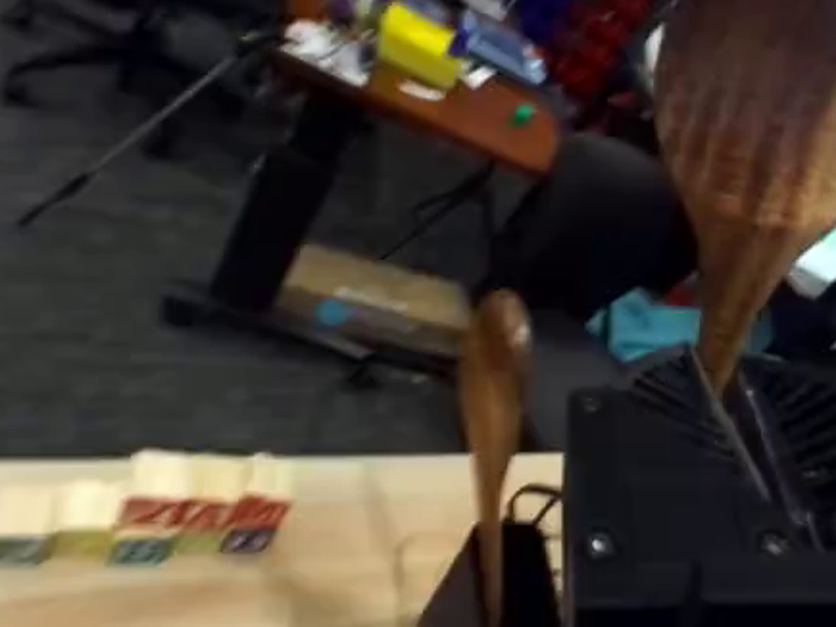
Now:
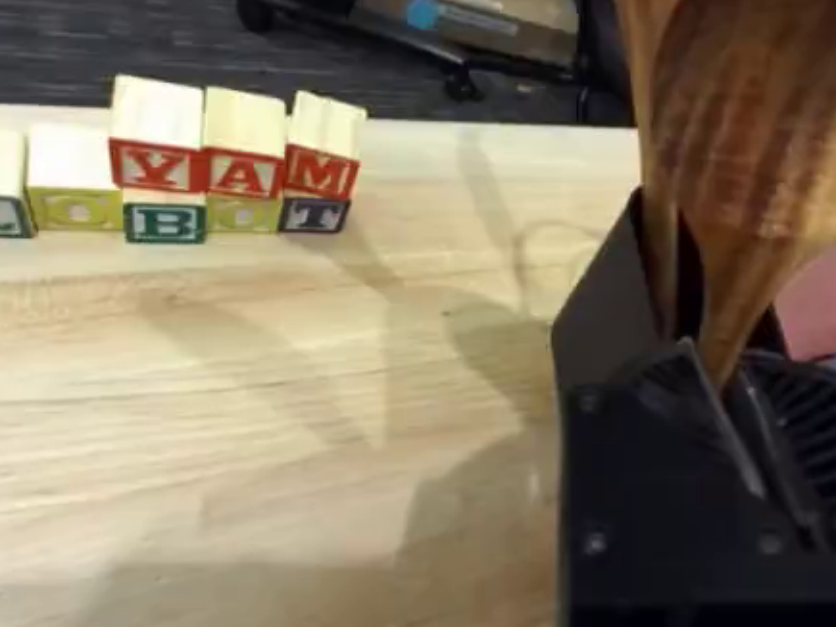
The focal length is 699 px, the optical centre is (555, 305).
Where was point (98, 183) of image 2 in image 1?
[101, 524]
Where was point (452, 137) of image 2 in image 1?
[357, 469]
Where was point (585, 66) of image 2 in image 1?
hidden
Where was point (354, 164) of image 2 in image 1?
[286, 504]
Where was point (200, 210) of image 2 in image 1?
[168, 540]
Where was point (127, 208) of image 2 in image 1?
[117, 542]
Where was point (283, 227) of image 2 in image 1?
[223, 550]
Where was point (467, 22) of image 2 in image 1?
[373, 320]
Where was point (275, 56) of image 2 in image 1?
[190, 350]
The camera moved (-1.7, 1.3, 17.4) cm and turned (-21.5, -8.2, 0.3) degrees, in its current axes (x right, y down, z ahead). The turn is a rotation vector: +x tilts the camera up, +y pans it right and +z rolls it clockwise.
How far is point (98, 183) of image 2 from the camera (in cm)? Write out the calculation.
In image 1: (101, 524)
Lens distortion: small
With the camera's turn undone = (101, 524) rotated by (21.5, 8.2, -0.3) degrees = (248, 250)
Parallax in x = 248 - 98 = 150 px
Pixels from centre = 248 - 555 = -307 px
Depth = (focal length × move right - pixels from centre × move ahead) / parallax = (699 × (-1.7) - (-307) × 17.4) / 150 = (-1188.3 - (-5341.8)) / 150 = 4153.5 / 150 = 27.7 cm
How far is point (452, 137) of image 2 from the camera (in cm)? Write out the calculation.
In image 1: (357, 469)
Lens distortion: small
With the camera's turn undone = (357, 469) rotated by (21.5, 8.2, -0.3) degrees = (465, 203)
Parallax in y = 203 - 137 = 66 px
Pixels from centre = 203 - 305 = -102 px
Depth = (focal length × move down - pixels from centre × move ahead) / parallax = (699 × 1.3 - (-102) × 17.4) / 66 = (908.7 - (-1774.8)) / 66 = 2683.5 / 66 = 40.7 cm
